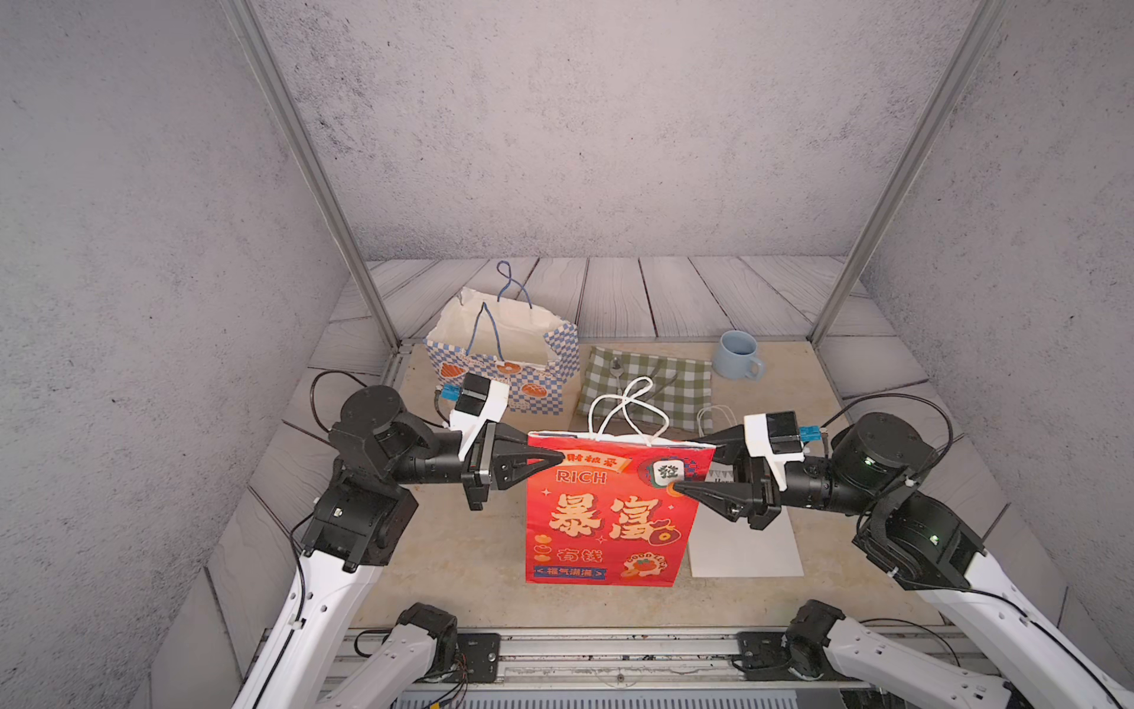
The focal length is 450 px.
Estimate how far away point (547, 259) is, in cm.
108.4
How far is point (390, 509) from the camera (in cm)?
44.2
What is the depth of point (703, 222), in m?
1.01
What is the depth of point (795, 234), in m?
1.04
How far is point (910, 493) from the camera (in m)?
0.40
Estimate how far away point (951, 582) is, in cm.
40.2
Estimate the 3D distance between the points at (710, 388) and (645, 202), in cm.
46.8
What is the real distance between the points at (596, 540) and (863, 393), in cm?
85.3
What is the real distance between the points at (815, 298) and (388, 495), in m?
1.13
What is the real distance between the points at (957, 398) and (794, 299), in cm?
45.4
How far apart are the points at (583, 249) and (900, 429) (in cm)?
79.3
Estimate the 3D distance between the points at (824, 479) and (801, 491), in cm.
2.7
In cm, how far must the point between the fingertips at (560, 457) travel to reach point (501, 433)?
7.1
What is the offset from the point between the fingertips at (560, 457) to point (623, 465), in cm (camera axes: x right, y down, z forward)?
7.2, 1.1, 0.7
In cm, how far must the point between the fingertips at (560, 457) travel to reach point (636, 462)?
8.6
